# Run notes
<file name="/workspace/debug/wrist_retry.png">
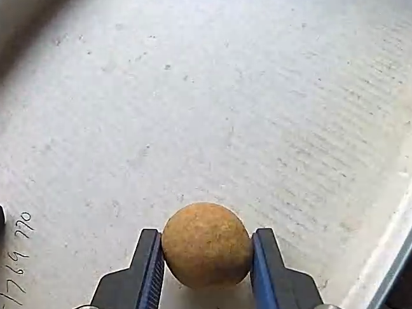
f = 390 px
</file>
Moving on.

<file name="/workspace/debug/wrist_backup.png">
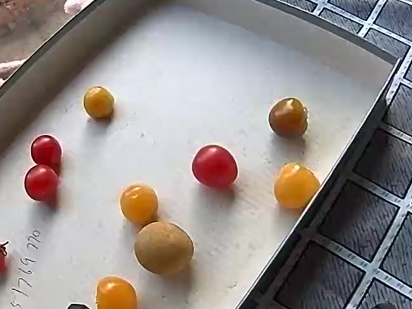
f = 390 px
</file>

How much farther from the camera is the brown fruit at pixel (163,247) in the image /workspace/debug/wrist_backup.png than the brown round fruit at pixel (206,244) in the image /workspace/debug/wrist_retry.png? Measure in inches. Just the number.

2.9

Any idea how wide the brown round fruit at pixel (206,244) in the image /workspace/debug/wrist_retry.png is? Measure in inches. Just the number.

1.0

